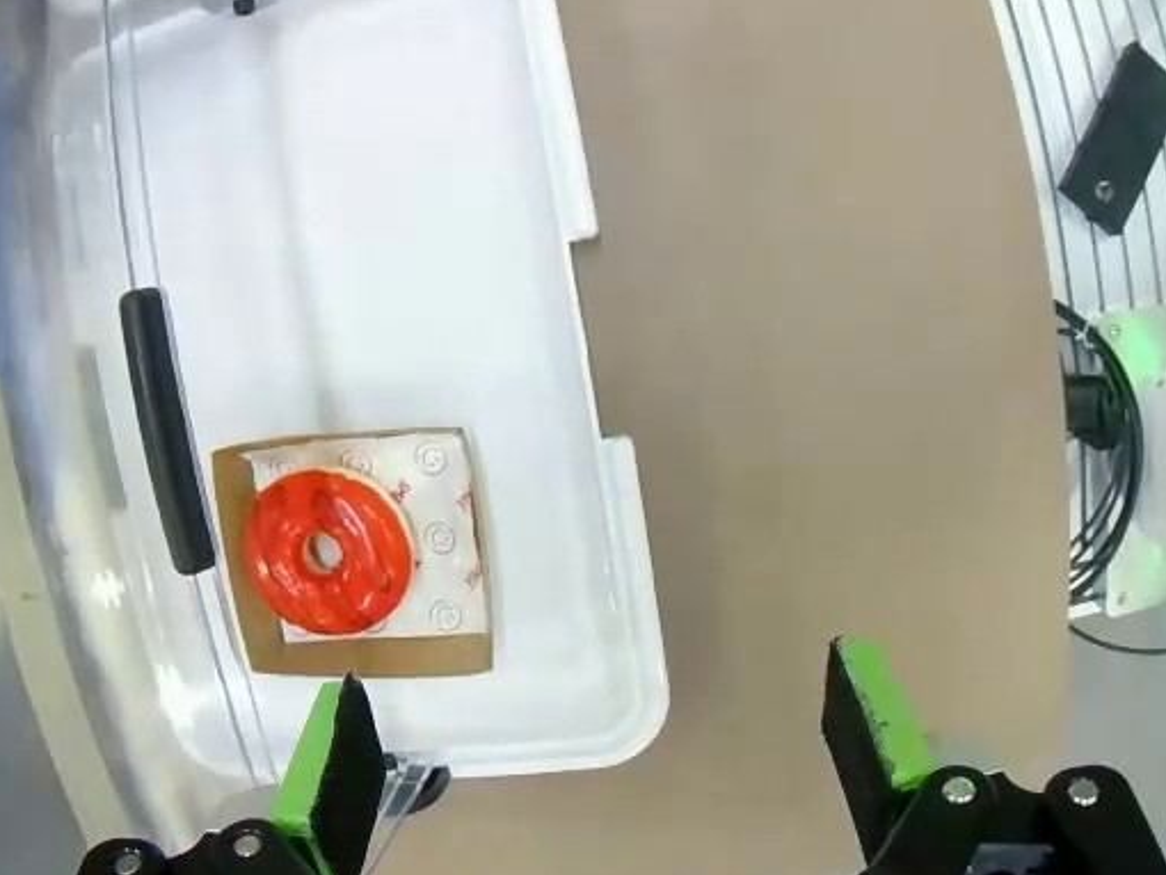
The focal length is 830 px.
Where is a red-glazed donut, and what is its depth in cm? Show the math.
Pixel: (339, 599)
Edge pixels: (329, 469), (329, 633)
Size in pixels = 633 - 469 = 164 px
Physical size: about 8.8 cm
Distance = focal length * physical size / size in pixels = 830 * 8.8 / 164 = 44.5 cm
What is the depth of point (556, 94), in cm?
38.1
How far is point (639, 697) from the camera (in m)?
0.428
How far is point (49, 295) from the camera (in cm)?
26.8
